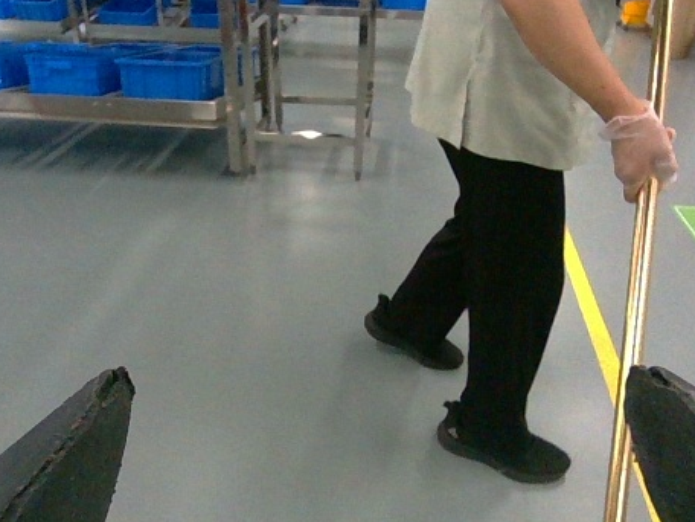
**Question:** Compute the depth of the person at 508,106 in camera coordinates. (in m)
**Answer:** 0.931 m

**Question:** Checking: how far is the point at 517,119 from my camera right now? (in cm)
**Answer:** 93.6 cm

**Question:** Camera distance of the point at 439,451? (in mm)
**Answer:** 1378 mm

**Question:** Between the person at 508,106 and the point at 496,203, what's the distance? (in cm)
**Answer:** 17.4 cm

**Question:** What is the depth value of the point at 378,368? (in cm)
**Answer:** 161.1 cm

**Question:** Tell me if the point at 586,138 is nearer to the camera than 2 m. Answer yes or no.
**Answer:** yes

